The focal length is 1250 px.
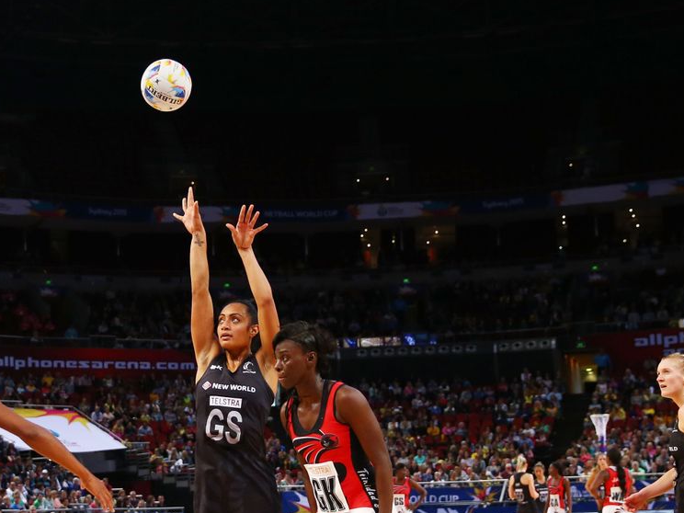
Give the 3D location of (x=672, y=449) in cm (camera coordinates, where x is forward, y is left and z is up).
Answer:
(932, -236, -139)

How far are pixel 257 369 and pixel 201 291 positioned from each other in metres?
0.67

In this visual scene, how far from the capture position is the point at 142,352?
45.0 metres

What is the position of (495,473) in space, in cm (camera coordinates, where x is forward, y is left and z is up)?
(3741, -447, -638)

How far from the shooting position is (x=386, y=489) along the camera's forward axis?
651cm

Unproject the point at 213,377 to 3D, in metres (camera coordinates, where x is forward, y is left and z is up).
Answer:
(7.48, 0.77, -0.73)

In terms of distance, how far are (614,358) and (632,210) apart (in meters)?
6.85

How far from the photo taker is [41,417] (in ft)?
128

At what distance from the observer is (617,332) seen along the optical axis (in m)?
47.5

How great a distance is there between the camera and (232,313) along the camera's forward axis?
7.43 m

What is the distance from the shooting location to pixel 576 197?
48.2 m

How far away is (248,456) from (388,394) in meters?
39.7

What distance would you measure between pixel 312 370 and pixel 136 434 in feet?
113

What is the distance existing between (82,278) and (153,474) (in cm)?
1257

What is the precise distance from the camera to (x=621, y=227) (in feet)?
169

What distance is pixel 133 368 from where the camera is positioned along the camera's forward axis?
4490cm

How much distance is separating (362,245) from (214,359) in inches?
1745

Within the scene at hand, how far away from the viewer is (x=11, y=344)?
42.8 meters
